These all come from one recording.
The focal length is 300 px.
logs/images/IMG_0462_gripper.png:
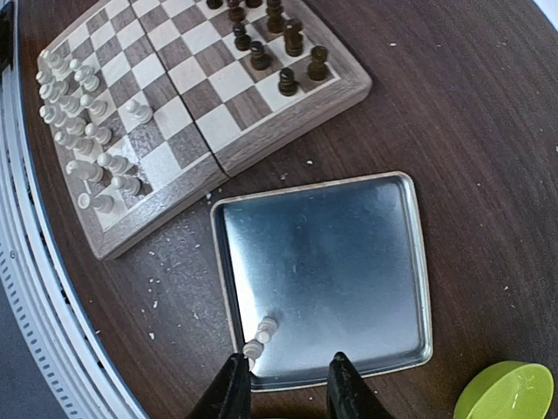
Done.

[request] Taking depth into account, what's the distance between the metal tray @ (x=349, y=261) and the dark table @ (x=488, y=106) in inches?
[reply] About 8.5 in apart.
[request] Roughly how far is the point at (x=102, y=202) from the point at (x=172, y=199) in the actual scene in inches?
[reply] Somewhere around 2.5 in.
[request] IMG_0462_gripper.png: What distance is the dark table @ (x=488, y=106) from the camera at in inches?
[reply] Roughly 9.5 in.
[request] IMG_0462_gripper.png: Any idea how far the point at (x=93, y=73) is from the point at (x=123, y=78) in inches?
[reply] Estimated: 1.8 in.
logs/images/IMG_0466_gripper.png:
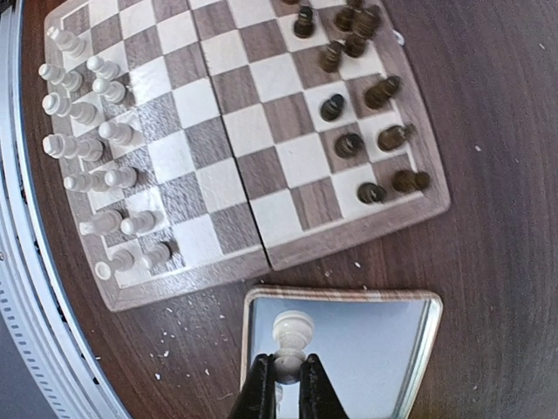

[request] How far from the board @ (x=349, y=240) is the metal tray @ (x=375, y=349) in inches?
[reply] Estimated: 4.6 in.
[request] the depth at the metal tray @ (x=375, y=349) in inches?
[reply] It's about 9.3 in away.
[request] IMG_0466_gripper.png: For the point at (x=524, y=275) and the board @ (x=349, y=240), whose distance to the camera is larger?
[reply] The point at (x=524, y=275).
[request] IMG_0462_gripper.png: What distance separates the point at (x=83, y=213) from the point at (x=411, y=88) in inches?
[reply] Roughly 12.9 in.
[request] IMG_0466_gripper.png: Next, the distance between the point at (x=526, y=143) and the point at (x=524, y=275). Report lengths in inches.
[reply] That's roughly 5.4 in.
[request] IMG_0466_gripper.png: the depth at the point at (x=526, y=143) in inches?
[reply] It's roughly 8.8 in from the lens.
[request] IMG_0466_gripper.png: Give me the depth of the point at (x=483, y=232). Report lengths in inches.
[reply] Roughly 9.0 in from the viewpoint.
